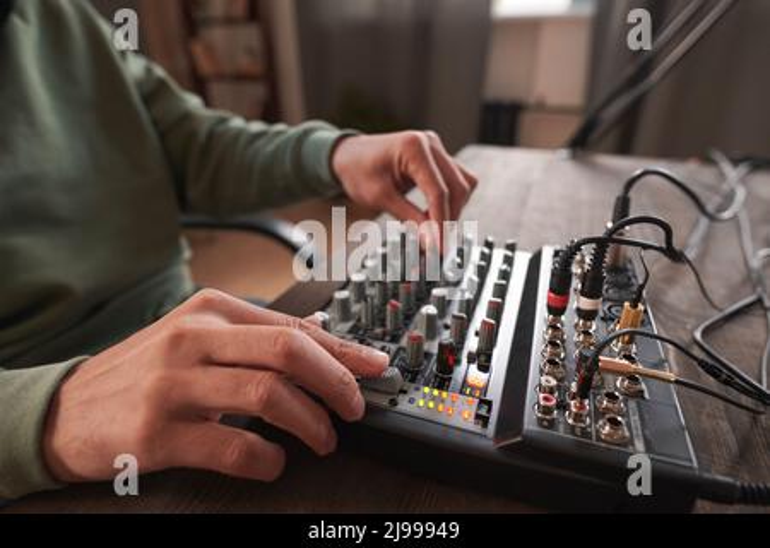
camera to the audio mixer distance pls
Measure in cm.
30.7
